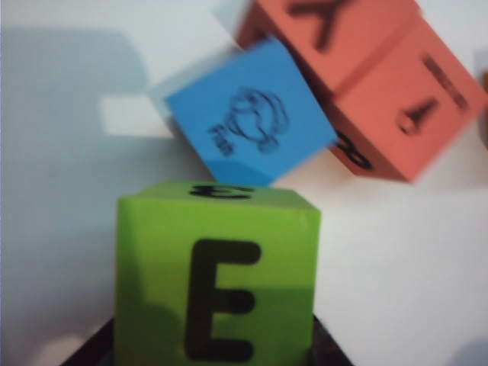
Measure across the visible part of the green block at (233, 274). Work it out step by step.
Actual size ~ 4.6 cm
Edges: (116, 272), (315, 277)
Size in pixels = sqrt((315 - 116)**2 + (277 - 272)**2) = 199 px
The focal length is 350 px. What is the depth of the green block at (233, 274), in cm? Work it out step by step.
Distance from the camera = focal length * actual size / size in pixels = 350 * 4.6 / 199 = 8.1 cm
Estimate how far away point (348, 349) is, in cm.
20.3
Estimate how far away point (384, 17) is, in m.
0.14
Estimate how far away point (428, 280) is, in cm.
20.8
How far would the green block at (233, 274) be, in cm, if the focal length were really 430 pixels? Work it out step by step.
Distance from the camera = focal length * actual size / size in pixels = 430 * 4.6 / 199 = 9.9 cm
